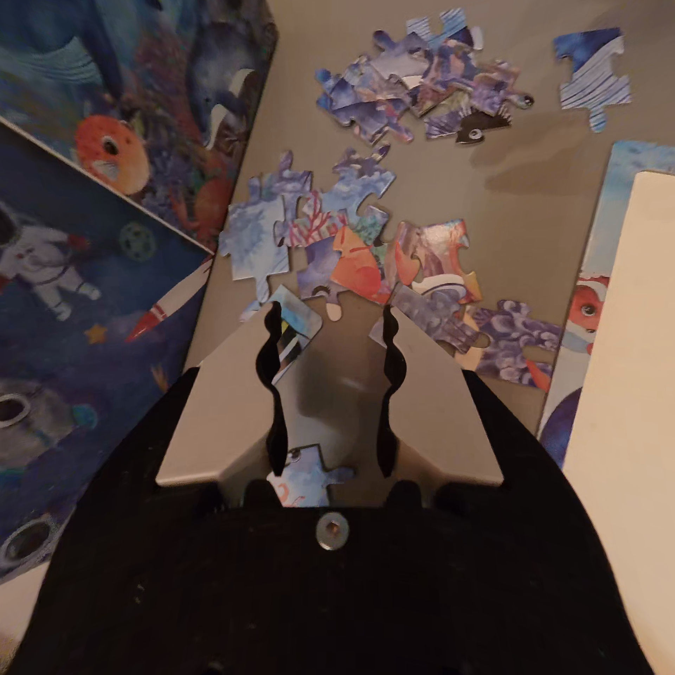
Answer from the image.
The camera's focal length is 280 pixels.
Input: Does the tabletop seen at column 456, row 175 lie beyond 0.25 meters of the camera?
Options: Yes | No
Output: No
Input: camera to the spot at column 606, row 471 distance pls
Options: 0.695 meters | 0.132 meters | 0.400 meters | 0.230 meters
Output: 0.132 meters
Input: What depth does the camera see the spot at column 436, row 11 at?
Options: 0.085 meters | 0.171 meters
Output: 0.171 meters
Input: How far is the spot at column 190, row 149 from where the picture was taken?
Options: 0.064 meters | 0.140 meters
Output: 0.140 meters
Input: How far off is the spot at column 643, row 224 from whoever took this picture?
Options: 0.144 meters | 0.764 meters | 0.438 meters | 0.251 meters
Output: 0.144 meters
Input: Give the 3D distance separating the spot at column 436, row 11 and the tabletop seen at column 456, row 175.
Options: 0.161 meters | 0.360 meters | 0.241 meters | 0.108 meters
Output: 0.108 meters
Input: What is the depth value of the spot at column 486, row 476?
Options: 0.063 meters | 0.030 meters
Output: 0.063 meters
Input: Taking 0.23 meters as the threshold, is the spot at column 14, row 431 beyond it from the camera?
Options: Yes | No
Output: No
